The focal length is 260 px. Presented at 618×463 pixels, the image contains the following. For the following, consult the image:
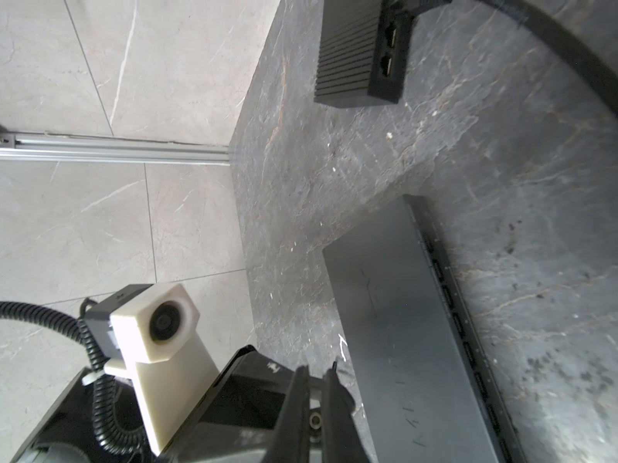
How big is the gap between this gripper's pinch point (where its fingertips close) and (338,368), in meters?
0.205

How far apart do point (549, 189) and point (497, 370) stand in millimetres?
92

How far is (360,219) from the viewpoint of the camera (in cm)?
22.4

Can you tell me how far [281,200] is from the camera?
1.220 feet

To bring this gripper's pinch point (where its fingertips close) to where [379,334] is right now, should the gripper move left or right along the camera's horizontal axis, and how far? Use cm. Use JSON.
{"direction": "right", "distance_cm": 4.7}

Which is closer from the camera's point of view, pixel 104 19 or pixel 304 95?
pixel 304 95

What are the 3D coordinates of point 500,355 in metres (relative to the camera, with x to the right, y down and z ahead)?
(0.102, 0.062, 0.134)

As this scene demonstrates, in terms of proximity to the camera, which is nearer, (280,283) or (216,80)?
(280,283)

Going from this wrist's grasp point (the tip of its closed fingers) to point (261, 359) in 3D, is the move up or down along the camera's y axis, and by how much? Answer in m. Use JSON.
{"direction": "down", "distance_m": 0.031}

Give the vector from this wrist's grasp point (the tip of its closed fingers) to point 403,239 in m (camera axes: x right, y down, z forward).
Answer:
(0.054, -0.046, 0.059)

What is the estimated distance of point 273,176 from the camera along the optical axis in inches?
15.31

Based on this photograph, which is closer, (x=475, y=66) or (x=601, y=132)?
(x=601, y=132)

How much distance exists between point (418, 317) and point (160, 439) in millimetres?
151

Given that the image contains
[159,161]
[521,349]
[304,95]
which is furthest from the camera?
[159,161]

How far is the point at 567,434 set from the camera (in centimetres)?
11.2

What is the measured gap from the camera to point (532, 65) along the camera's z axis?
11.1 centimetres

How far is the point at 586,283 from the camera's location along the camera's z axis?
102 millimetres

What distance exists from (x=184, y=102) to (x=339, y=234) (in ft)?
1.450

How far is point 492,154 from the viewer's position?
0.128 metres

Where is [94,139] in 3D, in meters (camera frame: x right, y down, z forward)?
(-0.455, -0.183, 0.571)

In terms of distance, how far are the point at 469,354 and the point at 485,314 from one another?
0.022 meters

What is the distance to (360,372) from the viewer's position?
0.203 meters

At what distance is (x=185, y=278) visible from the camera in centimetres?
61.6

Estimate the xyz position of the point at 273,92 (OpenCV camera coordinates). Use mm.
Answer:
(-48, -179, 360)

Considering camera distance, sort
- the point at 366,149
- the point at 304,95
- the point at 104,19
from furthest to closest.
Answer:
1. the point at 104,19
2. the point at 304,95
3. the point at 366,149

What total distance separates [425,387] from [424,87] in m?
0.169

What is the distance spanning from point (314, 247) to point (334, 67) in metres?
0.171
